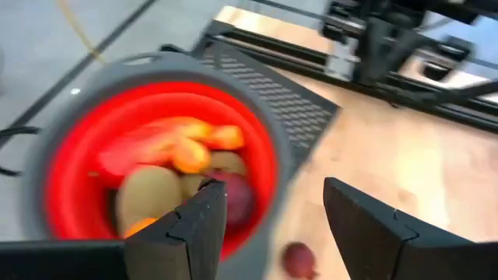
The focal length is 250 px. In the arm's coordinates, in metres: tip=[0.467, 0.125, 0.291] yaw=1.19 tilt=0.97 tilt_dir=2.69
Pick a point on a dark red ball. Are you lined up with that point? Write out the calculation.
Dark red ball: at (236, 194)
Where the gripper would land if lowered vertically: (256, 233)
Error right in the picture: about -0.014 m
Error up in the picture: about 0.026 m
Picture right, in the arm's axes = (cos(yaw), sin(yaw)) = (cos(1.19), sin(1.19)) = (0.372, 0.928)
Picture up, in the arm's axes = (-sin(yaw), cos(yaw)) = (-0.928, 0.372)
Move = error right * picture right + error up * picture up = -0.014 * (0.372, 0.928) + 0.026 * (-0.928, 0.372) = (-0.029, -0.003) m
Target = tip + move = (0.467, 0.125) + (-0.029, -0.003) = (0.438, 0.122) m
Distance to move = sqrt((-0.029)^2 + (-0.003)^2) = 0.029 m
Lined up (within 0.02 m)? 0.029 >= 0.02, so no
